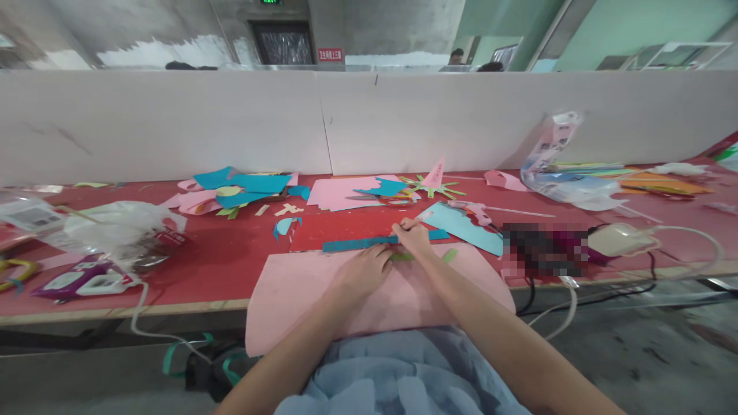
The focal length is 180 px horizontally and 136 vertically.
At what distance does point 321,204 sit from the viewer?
1.844ft

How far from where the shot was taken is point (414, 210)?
0.530m

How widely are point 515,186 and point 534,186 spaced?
72 millimetres

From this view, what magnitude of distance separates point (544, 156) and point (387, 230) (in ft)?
2.285

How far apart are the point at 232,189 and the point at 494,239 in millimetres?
781

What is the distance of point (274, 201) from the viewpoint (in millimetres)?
580

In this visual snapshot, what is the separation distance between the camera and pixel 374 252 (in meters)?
0.351

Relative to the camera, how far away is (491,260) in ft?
1.244

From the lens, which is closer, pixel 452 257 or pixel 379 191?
pixel 452 257

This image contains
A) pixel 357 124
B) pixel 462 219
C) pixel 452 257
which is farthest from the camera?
pixel 357 124

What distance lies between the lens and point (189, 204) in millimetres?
531

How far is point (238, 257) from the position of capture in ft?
1.292

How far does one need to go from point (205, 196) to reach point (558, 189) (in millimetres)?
1122

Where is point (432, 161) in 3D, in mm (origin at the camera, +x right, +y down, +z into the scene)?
(284, -237, 720)

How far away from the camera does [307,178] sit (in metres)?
0.704

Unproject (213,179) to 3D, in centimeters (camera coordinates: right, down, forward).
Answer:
(-52.1, -12.8, 64.0)

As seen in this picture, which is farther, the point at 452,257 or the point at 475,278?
the point at 452,257

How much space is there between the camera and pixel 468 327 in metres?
0.263

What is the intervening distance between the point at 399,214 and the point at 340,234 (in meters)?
0.185

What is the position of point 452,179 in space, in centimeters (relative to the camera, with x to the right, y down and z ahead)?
(35.7, -14.1, 71.0)

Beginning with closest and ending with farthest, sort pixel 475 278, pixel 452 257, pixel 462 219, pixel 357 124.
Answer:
pixel 475 278
pixel 452 257
pixel 462 219
pixel 357 124

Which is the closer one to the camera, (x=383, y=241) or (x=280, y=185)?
(x=383, y=241)

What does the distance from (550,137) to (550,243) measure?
555mm
